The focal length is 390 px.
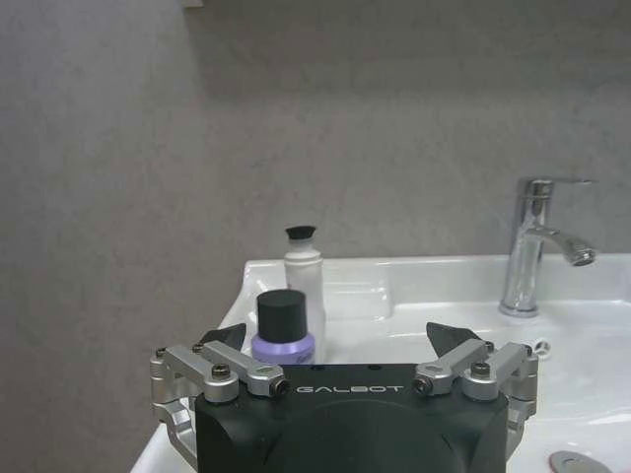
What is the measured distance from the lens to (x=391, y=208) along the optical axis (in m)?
0.60

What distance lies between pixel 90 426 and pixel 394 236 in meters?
0.62

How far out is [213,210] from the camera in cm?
59.8

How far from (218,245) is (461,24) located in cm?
48.1

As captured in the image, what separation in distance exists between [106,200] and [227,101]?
0.792ft

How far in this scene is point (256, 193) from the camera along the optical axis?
59.3cm

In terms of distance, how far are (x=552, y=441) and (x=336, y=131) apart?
18.30 inches

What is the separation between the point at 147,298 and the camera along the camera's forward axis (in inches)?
24.64

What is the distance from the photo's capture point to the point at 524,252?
528 millimetres

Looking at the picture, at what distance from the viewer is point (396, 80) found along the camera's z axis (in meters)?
0.56

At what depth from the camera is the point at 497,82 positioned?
562 millimetres

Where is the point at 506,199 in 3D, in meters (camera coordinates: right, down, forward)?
(0.287, -0.064, 0.595)

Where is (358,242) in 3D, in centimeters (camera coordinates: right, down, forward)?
(6.1, 0.3, 60.6)

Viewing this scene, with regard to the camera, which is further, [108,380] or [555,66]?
[108,380]

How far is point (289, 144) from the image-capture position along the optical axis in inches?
22.78

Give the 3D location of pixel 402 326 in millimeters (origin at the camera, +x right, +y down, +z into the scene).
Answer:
(117, 120, 545)

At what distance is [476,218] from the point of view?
0.60 m

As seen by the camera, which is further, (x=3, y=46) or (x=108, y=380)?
(x=108, y=380)

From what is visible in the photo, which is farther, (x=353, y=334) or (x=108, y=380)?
(x=108, y=380)

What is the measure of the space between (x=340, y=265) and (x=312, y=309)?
19.9 centimetres

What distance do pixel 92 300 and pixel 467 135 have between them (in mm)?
642
